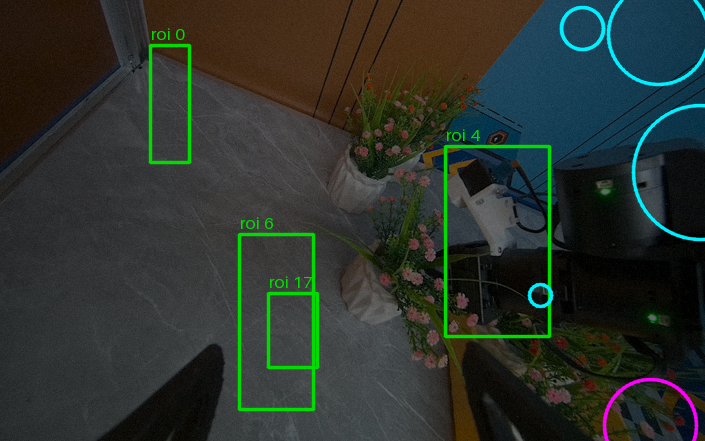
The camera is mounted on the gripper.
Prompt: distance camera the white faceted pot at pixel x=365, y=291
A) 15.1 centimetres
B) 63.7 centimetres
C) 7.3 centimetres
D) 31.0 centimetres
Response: D) 31.0 centimetres

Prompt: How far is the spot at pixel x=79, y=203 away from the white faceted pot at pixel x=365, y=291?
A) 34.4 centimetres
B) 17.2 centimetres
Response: A) 34.4 centimetres

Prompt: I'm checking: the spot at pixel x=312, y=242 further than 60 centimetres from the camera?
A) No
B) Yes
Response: A) No

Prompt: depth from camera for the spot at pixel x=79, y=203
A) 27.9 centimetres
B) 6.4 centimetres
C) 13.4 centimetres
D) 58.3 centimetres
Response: A) 27.9 centimetres

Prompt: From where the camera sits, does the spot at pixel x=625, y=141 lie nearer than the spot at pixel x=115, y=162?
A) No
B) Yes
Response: A) No

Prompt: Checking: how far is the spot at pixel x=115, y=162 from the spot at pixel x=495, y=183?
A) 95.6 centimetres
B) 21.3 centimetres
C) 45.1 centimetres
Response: C) 45.1 centimetres

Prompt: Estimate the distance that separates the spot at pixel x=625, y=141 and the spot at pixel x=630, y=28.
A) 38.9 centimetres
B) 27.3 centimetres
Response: B) 27.3 centimetres

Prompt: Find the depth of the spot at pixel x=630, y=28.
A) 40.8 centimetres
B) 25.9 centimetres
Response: A) 40.8 centimetres

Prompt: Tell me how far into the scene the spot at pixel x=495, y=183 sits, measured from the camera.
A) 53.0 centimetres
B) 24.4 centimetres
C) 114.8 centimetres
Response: B) 24.4 centimetres

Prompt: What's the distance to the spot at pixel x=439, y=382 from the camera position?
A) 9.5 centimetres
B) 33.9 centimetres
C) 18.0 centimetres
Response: B) 33.9 centimetres

